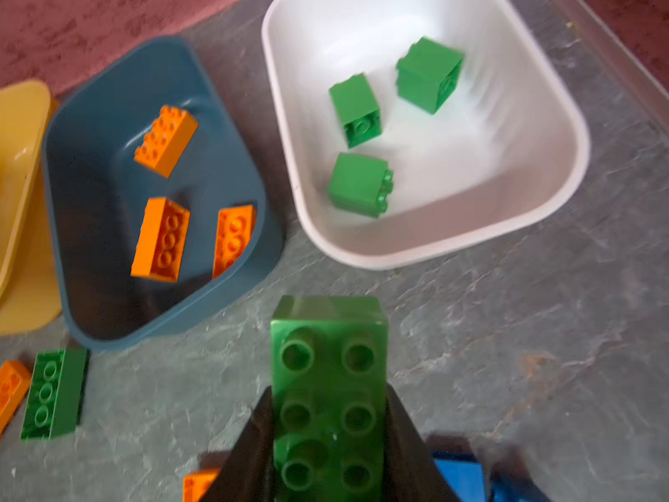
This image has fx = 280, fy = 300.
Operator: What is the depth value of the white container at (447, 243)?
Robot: The camera is 15.2 cm from the white container at (447, 243).
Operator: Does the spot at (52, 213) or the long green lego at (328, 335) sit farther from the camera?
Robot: The spot at (52, 213), I'd say.
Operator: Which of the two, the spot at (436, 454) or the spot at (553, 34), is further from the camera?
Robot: It would be the spot at (553, 34).
